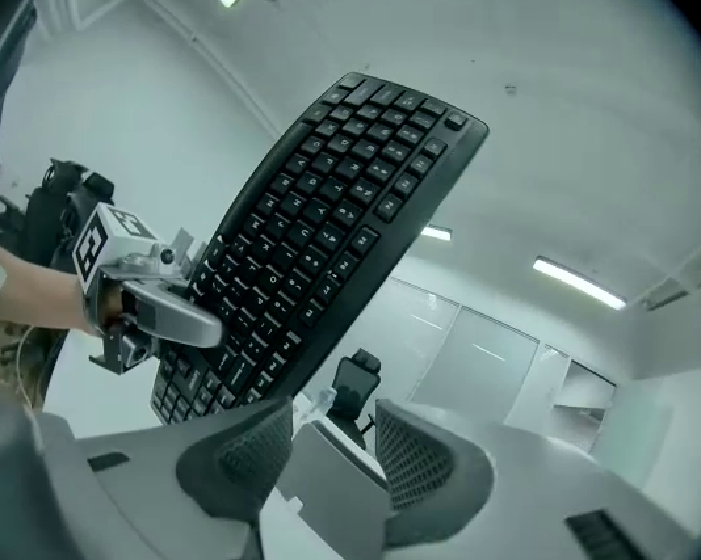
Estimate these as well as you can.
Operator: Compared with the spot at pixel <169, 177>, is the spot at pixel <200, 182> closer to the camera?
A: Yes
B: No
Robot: B
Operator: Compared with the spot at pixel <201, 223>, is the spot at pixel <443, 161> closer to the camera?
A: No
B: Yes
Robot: B
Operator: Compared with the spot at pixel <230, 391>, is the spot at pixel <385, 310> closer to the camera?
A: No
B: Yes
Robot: A
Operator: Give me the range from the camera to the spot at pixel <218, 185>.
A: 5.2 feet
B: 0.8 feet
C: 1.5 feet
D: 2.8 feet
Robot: A
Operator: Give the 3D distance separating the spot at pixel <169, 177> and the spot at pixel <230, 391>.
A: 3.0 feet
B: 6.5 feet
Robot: B
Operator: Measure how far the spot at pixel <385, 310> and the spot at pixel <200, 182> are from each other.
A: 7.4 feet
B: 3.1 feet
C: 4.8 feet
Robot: A
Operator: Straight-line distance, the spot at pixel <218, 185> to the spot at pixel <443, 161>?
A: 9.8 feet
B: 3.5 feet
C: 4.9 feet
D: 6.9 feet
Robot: D
